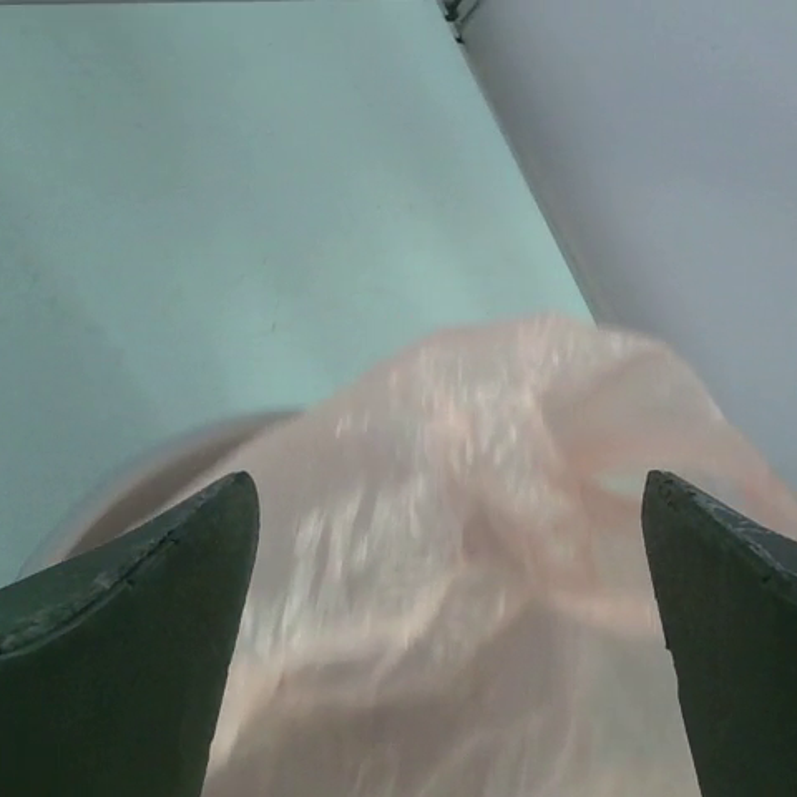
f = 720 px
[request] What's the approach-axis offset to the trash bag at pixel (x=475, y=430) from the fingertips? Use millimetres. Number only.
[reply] 63
